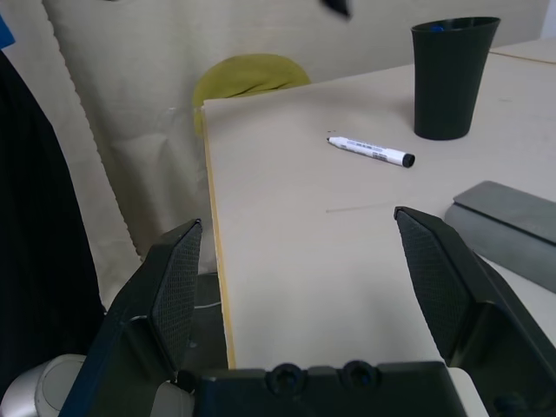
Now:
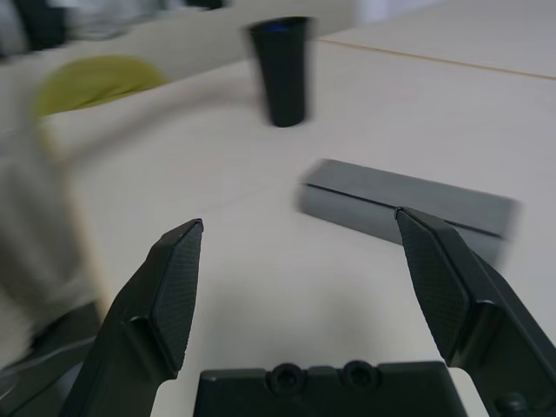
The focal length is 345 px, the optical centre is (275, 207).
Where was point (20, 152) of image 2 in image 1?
[175, 130]
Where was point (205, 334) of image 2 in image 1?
[315, 336]
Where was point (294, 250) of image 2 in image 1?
hidden
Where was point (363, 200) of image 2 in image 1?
[534, 235]
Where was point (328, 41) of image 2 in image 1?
[499, 53]
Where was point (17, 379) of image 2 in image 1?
hidden
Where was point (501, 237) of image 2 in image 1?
out of view
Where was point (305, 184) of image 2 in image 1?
[456, 203]
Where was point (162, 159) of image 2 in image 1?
[298, 152]
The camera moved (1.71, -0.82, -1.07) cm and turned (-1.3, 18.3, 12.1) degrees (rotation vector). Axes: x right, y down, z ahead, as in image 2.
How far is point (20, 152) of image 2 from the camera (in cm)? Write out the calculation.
Same point in image 1: (175, 130)
Lens distortion: small
With the camera's turn undone = (175, 130) rotated by (1.3, -18.3, -12.1) degrees = (19, 147)
Shift in y = 147 - 152 = -5 px, too small to triangulate
Estimated depth ≈ 89.7 cm
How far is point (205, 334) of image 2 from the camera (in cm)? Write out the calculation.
Same point in image 1: (315, 336)
Lens distortion: small
With the camera's turn undone = (315, 336) rotated by (1.3, -18.3, -12.1) degrees = (230, 328)
Shift in x = 230 - 205 = 25 px
Pixels from centre = 230 - 275 = -45 px
Depth = (focal length · move right - pixels from centre · move ahead) / shift = (345 · 1.71 - (-45) · (-1.07)) / 25 = (589.95 - 48.15) / 25 = 541.8 / 25 = 21.7 cm
